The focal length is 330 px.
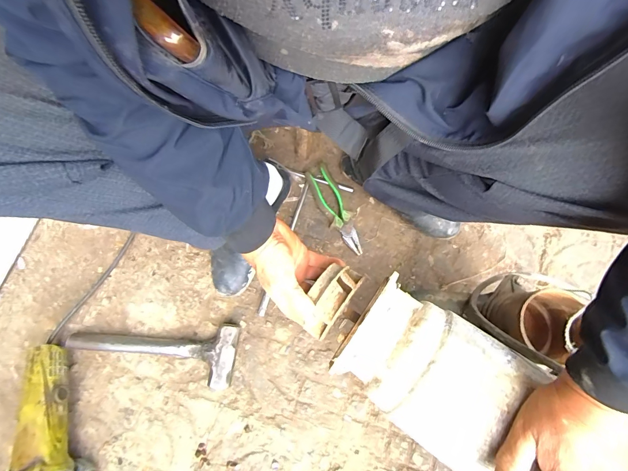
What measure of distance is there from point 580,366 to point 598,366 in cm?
2.5

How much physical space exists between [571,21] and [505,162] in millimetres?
167

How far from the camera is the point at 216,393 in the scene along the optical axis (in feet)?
1.915

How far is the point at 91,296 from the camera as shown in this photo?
620mm

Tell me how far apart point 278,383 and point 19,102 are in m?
0.524

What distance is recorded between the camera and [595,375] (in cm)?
26.4

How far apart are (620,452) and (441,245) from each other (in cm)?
41.1

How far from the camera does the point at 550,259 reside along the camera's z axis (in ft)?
2.091

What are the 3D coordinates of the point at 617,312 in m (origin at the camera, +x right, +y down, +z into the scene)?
(0.228, 0.058, 0.247)

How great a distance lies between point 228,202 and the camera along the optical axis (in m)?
0.336

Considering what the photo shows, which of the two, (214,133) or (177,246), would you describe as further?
(177,246)

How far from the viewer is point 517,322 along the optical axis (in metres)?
0.422

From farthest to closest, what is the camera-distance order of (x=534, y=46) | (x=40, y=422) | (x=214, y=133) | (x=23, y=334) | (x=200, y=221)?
(x=23, y=334) → (x=40, y=422) → (x=200, y=221) → (x=214, y=133) → (x=534, y=46)

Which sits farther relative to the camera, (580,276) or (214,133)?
(580,276)

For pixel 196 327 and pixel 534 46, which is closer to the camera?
pixel 534 46

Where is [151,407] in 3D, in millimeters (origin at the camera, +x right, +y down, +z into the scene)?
(-287, 305, 581)

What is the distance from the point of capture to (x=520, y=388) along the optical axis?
1.094 feet

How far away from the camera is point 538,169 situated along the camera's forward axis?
29.6 cm

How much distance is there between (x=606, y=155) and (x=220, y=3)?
0.305 meters

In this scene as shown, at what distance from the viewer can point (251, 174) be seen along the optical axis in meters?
0.343

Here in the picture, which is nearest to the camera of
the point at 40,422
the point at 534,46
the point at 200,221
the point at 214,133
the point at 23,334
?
the point at 534,46

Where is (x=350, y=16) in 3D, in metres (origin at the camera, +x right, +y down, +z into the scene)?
(0.021, -0.125, 0.187)

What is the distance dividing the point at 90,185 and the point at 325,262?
29.9 centimetres
